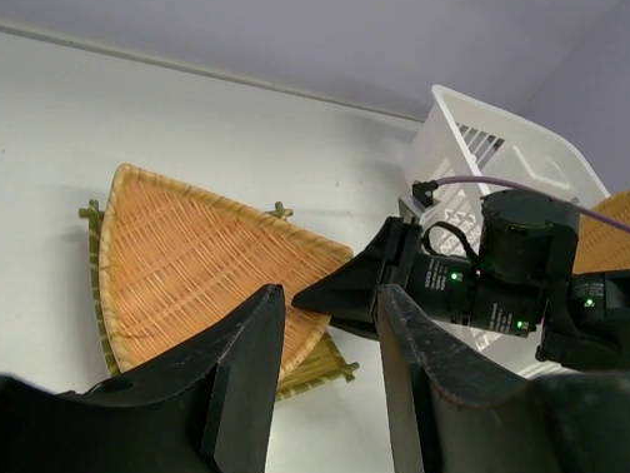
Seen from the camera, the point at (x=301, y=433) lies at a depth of 17.0 in.
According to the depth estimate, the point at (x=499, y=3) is 31.1 in from the camera.
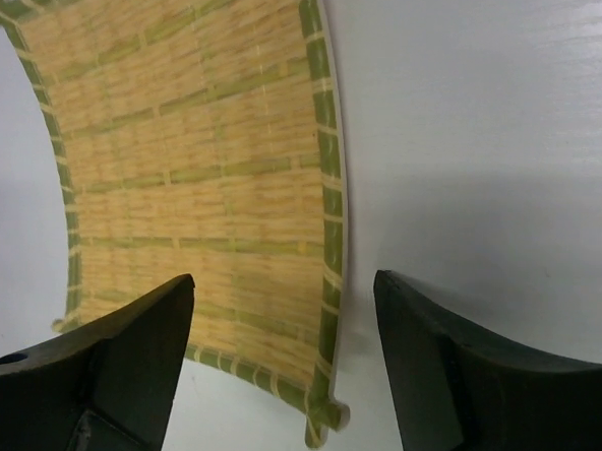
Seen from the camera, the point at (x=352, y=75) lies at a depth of 5.4 in.
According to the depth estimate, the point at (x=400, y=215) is 5.4 in from the camera.
